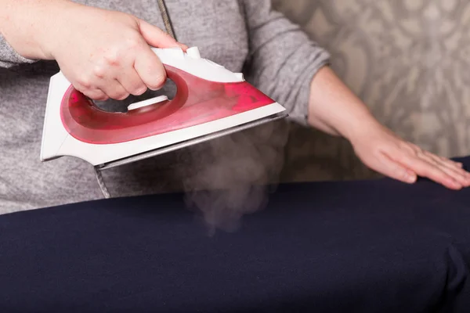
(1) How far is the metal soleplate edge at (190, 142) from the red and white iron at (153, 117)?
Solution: 51 mm.
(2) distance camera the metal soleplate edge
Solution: 972 mm.
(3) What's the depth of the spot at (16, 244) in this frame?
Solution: 906 mm.
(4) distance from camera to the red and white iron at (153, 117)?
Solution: 982 mm.
